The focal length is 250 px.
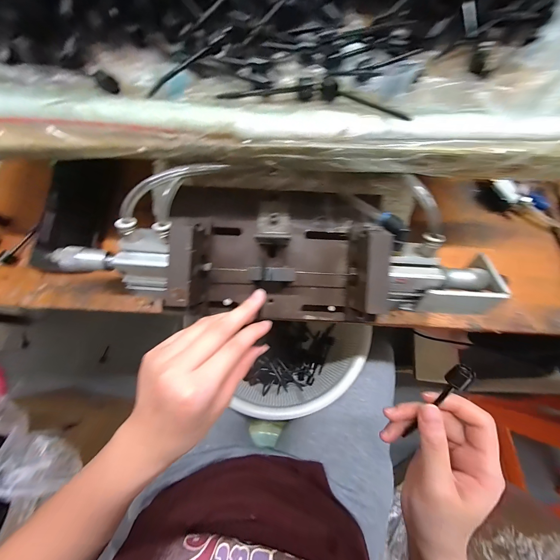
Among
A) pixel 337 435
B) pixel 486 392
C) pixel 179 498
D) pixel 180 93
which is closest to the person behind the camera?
pixel 180 93

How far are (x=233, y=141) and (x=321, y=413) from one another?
0.423m

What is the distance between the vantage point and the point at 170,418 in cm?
16.6

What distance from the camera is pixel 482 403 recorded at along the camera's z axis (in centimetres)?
83.1

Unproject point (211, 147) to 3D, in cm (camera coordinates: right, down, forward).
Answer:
(-5.7, -11.0, 20.4)

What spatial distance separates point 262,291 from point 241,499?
25.7cm

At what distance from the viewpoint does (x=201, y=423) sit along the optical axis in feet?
0.579

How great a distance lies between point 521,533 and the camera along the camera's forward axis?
18.55 inches

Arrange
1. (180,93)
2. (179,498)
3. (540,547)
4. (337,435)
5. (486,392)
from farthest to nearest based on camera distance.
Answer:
(486,392) → (540,547) → (337,435) → (179,498) → (180,93)

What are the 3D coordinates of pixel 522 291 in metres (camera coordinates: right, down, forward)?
(0.323, 0.016, 0.327)

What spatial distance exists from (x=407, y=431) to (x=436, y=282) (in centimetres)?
13.6

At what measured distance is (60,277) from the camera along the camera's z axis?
1.001ft

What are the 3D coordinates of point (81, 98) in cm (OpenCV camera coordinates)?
(-16.0, -14.7, 19.9)

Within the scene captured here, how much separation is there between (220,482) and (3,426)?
0.508m

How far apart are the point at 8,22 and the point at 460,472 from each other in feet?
1.660

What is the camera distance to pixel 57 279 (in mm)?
306

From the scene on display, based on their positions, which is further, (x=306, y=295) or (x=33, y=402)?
(x=33, y=402)

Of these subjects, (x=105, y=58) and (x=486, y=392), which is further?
(x=486, y=392)

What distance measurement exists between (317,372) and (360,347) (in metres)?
0.122

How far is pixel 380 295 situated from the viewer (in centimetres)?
21.5

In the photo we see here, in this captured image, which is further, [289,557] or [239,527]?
[239,527]

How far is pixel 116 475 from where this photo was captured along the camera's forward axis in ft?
0.608

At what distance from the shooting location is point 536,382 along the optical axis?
0.677 m
